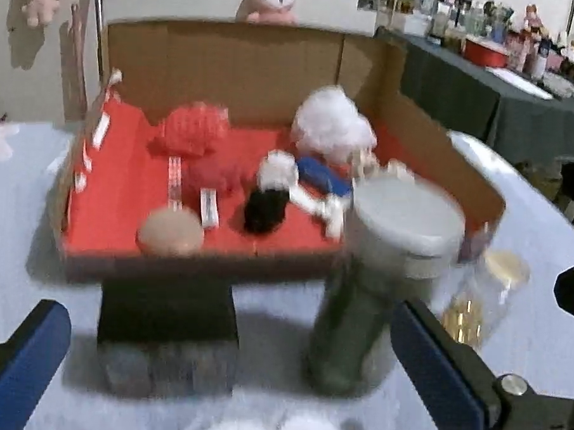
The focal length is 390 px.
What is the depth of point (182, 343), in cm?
16.9
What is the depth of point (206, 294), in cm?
19.4
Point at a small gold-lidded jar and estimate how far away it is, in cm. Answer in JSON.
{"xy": [489, 296], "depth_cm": 20.2}
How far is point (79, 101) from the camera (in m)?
1.314
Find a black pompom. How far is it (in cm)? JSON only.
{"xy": [266, 210], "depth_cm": 31.5}
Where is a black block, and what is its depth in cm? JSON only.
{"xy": [164, 334], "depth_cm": 17.1}
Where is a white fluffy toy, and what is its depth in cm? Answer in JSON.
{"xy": [333, 123], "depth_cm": 41.6}
